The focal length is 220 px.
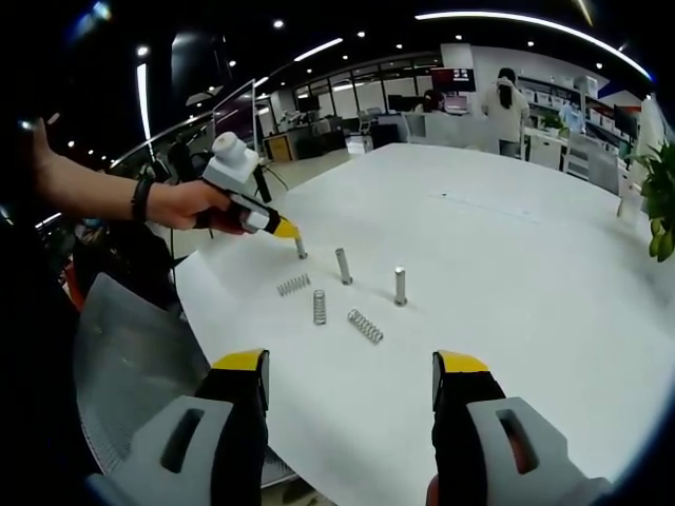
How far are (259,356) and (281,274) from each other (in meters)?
0.293

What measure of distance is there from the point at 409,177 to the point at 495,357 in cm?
57.0

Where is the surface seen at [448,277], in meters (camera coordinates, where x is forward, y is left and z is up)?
(0.298, -0.148, -0.029)

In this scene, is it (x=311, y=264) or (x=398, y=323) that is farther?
(x=311, y=264)

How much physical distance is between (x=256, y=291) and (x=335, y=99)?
19.943 feet

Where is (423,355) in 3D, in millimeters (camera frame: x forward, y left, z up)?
(217, -84, -107)

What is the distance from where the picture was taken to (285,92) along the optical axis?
4.638 meters

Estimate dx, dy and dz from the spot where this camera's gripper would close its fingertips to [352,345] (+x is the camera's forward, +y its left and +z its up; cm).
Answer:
(12.1, -0.4, -4.0)

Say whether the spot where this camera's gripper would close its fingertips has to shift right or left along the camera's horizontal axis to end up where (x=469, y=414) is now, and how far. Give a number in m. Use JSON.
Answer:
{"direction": "right", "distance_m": 0.035}

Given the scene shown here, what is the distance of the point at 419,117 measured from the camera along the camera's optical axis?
6.044ft

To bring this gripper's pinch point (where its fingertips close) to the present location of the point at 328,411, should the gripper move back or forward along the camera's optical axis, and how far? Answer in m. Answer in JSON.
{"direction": "forward", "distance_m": 0.060}

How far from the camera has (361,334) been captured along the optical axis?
0.256m

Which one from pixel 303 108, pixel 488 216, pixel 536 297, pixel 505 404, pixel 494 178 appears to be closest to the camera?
pixel 505 404

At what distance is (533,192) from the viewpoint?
0.461 m

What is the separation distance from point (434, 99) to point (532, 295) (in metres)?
2.254

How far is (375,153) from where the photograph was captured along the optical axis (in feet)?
3.160

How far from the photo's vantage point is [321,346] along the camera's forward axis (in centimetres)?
25.2

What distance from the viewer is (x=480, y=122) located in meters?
0.958

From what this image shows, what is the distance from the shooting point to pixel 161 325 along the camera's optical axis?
32.3 cm

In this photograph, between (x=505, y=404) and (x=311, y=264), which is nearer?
(x=505, y=404)

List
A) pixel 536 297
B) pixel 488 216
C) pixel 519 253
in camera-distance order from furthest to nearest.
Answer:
pixel 488 216 → pixel 519 253 → pixel 536 297

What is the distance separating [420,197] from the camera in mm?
514

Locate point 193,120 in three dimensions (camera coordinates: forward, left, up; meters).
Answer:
(4.053, 4.055, 3.639)

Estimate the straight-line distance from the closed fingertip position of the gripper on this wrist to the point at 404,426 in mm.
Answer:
115

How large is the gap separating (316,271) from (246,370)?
0.286m

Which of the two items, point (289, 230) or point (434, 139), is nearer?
point (289, 230)

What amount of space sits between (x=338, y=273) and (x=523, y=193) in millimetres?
560
